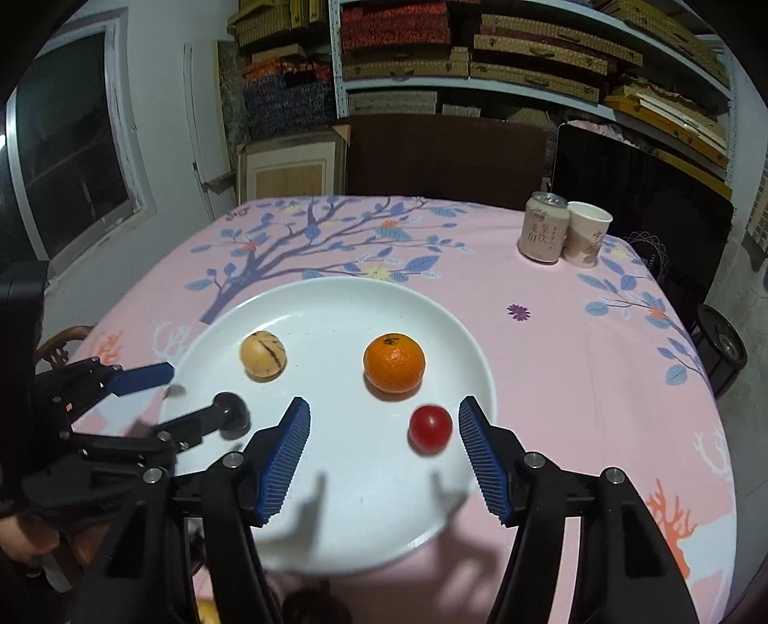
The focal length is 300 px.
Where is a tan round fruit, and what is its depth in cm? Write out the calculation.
Location: (263, 355)
Opposite edges: (253, 333), (273, 379)
Span in pixels = sqrt((273 - 253)**2 + (379 - 333)**2) = 50 px
True span ~ 4.1 cm
Distance = focal length * true span / span in pixels = 300 * 4.1 / 50 = 24.6 cm
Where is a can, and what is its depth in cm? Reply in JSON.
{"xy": [544, 233], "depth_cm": 34.2}
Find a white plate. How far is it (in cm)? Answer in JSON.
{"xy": [336, 480], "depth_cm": 17.7}
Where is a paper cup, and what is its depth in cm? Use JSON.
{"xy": [587, 232], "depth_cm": 32.3}
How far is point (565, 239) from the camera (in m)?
0.363
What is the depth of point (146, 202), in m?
0.915
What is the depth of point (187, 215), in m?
1.157
